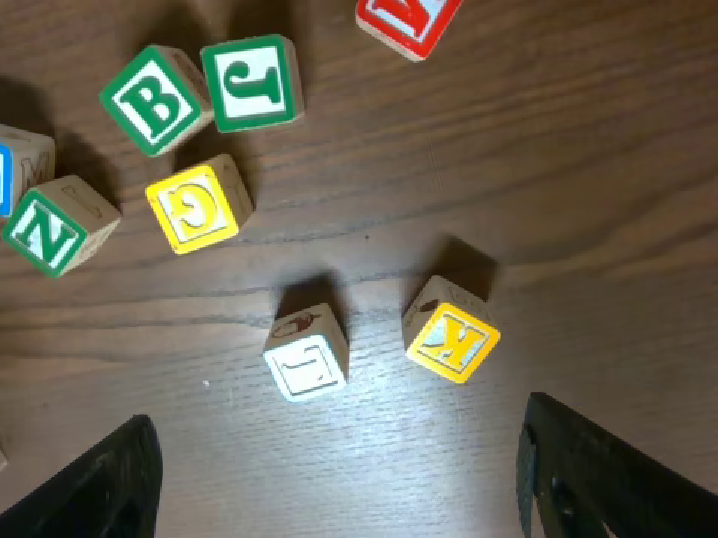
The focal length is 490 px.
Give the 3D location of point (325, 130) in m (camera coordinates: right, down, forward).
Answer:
(-0.015, -0.060, 0.208)

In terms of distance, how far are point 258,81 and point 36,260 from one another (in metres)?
0.123

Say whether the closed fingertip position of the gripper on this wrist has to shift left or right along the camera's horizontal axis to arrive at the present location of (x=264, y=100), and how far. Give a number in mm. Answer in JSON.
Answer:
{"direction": "left", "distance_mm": 28}

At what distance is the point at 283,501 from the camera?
0.283 metres

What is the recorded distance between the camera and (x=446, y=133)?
0.208m

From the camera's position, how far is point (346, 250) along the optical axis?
0.227m

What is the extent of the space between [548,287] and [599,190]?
0.159 ft

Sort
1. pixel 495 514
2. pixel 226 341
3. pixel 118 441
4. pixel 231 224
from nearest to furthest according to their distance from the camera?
pixel 118 441, pixel 231 224, pixel 226 341, pixel 495 514

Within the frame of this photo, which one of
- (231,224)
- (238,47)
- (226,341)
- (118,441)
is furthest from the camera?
(226,341)

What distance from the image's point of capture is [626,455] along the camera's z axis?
7.1 cm

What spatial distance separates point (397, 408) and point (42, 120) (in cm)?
22.0

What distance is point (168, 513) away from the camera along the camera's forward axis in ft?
0.946

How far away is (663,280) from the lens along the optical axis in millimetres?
231

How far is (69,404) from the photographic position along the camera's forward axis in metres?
0.260

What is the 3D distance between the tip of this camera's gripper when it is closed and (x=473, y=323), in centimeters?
12.4

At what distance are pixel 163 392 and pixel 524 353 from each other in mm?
189

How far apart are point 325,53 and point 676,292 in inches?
7.56

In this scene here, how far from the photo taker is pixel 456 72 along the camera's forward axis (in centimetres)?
20.0

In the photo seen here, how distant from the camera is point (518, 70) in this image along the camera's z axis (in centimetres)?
19.9

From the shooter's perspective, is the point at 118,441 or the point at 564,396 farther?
the point at 564,396

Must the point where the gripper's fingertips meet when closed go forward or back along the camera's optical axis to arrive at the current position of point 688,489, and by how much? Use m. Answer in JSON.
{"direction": "back", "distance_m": 0.032}

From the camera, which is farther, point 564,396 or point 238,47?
point 564,396

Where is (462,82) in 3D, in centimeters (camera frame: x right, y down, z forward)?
(4.2, -7.6, 20.1)

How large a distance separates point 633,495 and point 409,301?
17.3cm

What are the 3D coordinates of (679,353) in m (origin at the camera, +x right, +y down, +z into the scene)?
(0.155, 0.041, 0.245)

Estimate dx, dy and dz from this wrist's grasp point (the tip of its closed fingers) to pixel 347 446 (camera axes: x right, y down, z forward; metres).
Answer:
(0.000, 0.063, 0.173)

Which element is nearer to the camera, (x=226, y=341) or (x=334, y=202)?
(x=334, y=202)
